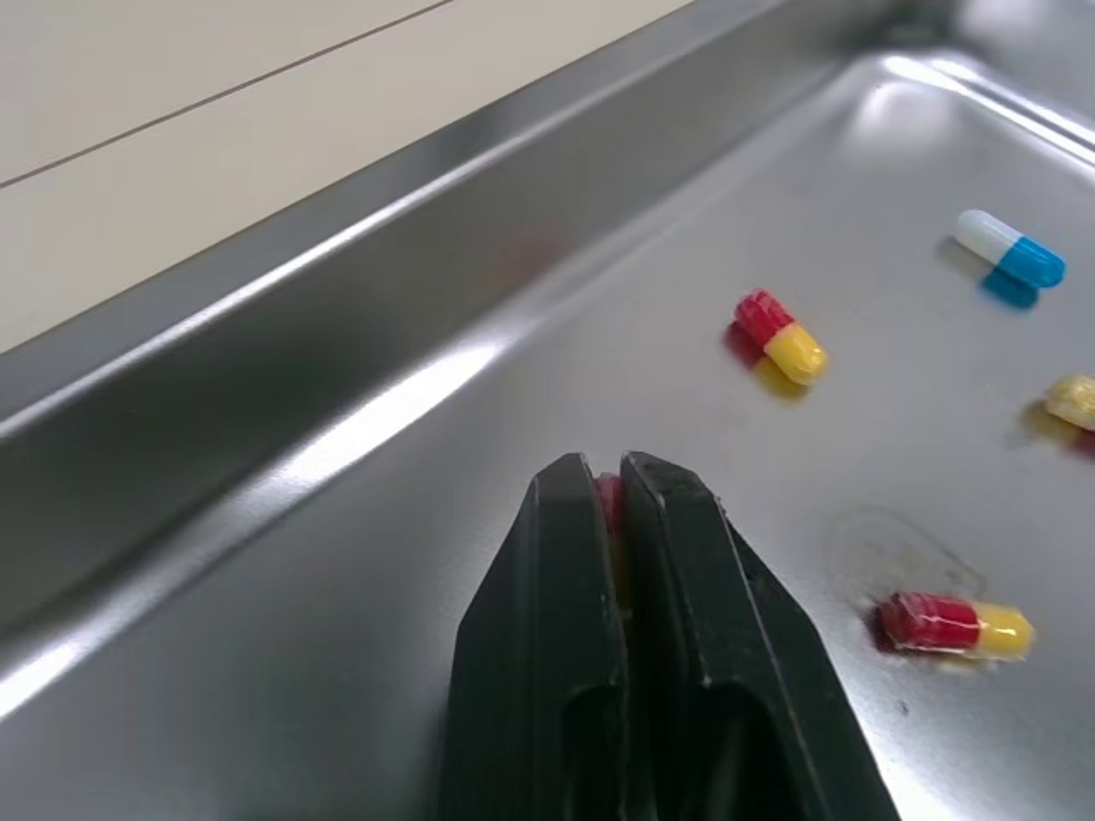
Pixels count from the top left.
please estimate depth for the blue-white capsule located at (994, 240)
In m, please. 0.137 metres, roughly.
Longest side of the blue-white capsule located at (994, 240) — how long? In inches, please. Best guess, 0.9 inches.
